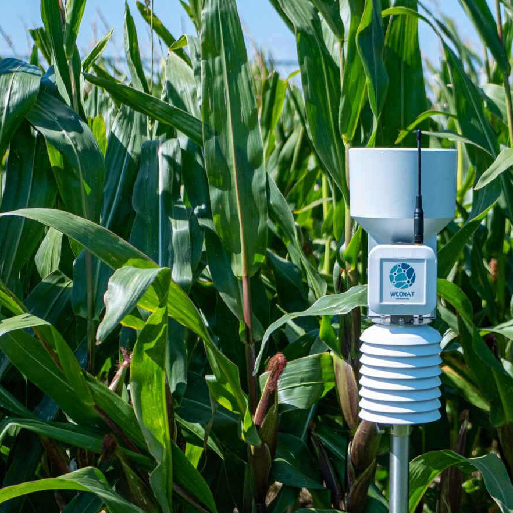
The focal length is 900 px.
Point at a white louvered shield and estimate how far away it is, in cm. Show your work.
Pixel: (401, 374)
Edge pixels: (398, 423), (401, 326)
Span in the image = √((401 − 398)² + (423 − 326)²) = 97 px
Physical span ≈ 14.5 cm
Depth = focal length × physical span ÷ span in the image = 900 × 14.5 ÷ 97 = 134.5 cm
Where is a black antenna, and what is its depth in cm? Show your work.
Pixel: (419, 195)
Edge pixels: (419, 129), (419, 243)
Span in the image = 243 − 129 = 114 px
Physical span ≈ 17.0 cm
Depth = focal length × physical span ÷ span in the image = 900 × 17.0 ÷ 114 = 134.2 cm
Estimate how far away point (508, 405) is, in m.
1.705
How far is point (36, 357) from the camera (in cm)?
146.7
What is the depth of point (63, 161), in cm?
162.3
